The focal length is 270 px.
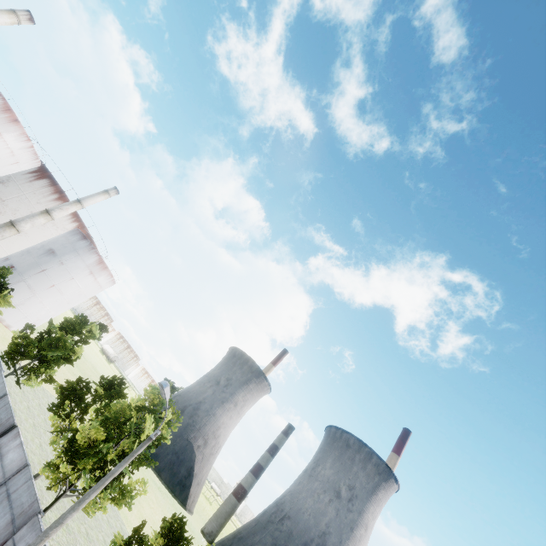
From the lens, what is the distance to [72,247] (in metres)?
49.3

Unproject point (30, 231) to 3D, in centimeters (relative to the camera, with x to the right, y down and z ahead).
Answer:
(-6279, -1070, 7062)

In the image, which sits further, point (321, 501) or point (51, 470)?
point (321, 501)

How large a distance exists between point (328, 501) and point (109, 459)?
76.2m

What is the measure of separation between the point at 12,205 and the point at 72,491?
8037cm

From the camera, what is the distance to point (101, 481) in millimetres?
11367

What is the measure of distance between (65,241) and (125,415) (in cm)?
4560

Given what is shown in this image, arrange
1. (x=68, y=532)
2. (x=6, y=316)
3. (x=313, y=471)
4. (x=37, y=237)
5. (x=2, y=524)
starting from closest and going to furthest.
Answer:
(x=2, y=524), (x=68, y=532), (x=6, y=316), (x=37, y=237), (x=313, y=471)

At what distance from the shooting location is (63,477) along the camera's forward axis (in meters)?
16.1

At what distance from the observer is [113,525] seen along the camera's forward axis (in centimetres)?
2927

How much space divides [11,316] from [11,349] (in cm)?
3102

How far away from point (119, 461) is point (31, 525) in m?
3.69

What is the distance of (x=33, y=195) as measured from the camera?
231 ft

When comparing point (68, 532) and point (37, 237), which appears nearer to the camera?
point (68, 532)

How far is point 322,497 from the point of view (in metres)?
70.1

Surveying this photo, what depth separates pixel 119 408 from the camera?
17.1 m

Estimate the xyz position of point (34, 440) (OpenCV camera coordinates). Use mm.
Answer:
(-23064, 16215, 26406)

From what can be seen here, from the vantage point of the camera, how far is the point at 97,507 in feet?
48.9

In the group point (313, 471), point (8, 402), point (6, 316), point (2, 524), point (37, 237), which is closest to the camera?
point (2, 524)

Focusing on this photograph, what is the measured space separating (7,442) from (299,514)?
250 ft

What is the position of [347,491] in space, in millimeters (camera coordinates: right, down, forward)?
(19380, 56811, 70875)

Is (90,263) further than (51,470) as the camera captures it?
Yes

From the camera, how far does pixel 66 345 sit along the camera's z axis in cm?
2320
